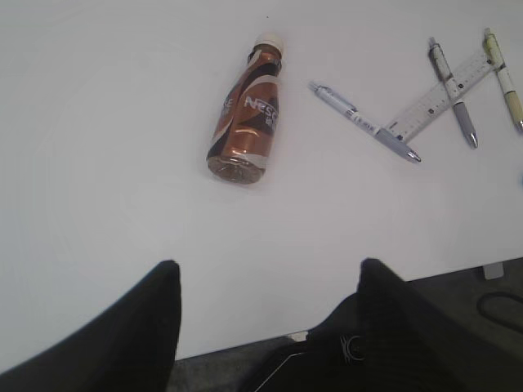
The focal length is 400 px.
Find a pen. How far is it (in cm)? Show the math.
Location: (324, 93)
Edge pixels: (310, 82), (419, 162)
Span in the image = sqrt((419 - 310)**2 + (162 - 82)**2) = 135 px
Real span ~ 14.9 cm
Distance = focal length * real span / span in the image = 400 * 14.9 / 135 = 44.1 cm
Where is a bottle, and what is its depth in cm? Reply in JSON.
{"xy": [242, 140], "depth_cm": 36.9}
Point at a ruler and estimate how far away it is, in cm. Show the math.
Location: (409, 122)
Edge pixels: (433, 87), (449, 106)
Span in the image = sqrt((449 - 433)**2 + (106 - 87)**2) = 25 px
Real span ~ 2.9 cm
Distance = focal length * real span / span in the image = 400 * 2.9 / 25 = 46.4 cm
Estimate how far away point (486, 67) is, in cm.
47.8
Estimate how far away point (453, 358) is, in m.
0.070
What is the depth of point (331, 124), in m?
0.449
